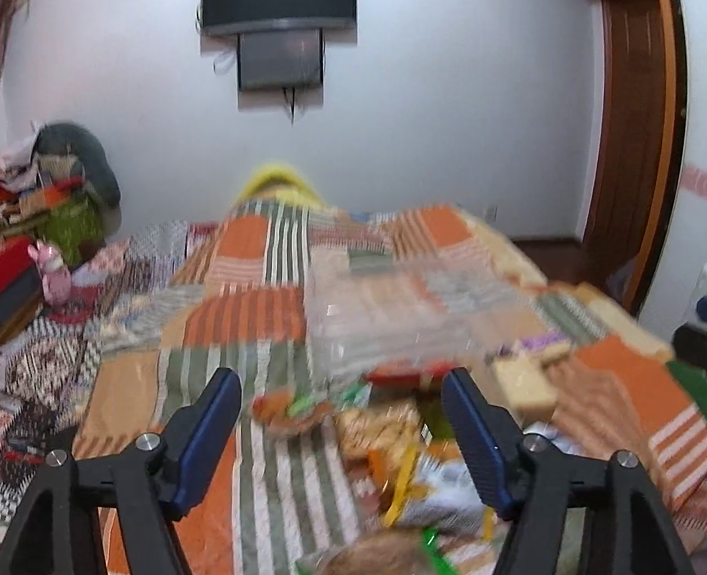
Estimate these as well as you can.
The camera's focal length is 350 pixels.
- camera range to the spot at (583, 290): 0.554 m
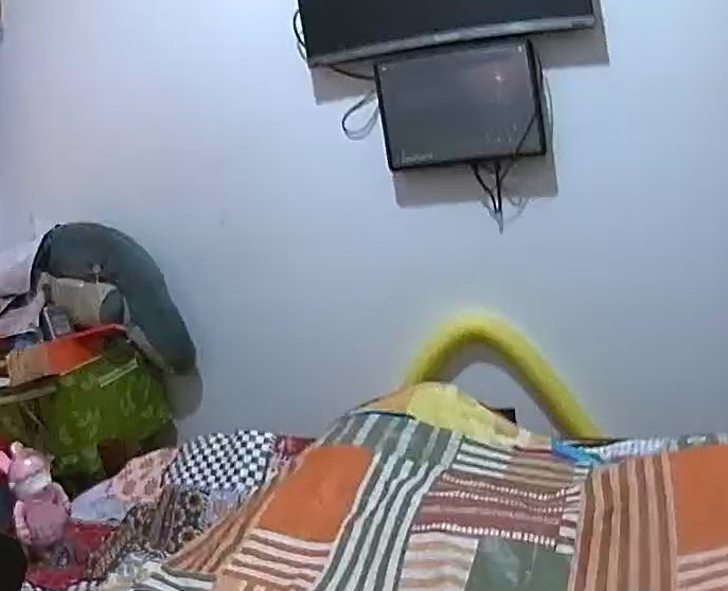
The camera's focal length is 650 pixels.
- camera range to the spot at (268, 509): 0.848 m
